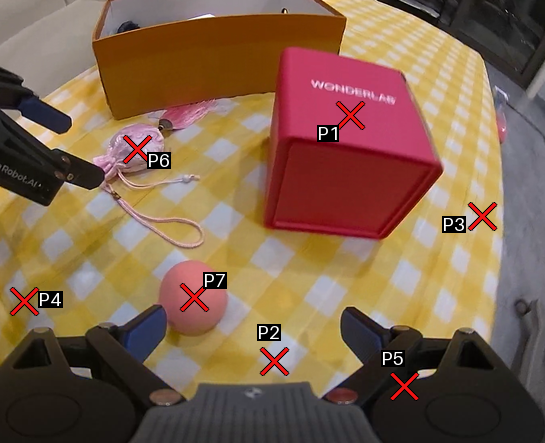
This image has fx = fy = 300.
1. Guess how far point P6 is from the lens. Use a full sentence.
In this image, the depth of point P6 is roughly 0.267 metres.
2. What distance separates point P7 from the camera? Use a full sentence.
In camera coordinates, point P7 has a depth of 0.186 metres.
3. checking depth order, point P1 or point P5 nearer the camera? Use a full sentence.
For point P1 versus point P5, closer to the camera is point P5.
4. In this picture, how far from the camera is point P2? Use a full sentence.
The camera is separated from point P2 by 0.206 metres.
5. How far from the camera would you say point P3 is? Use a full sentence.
The range from the camera to point P3 is 0.308 metres.
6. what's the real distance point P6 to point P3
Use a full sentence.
Between point P6 and point P3, the distance is 0.398 metres.
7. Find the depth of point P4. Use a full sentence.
Looking through the camera, point P4 is about 0.194 metres away.
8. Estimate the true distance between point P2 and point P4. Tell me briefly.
Straight-line distance, point P2 to point P4: 0.226 metres.
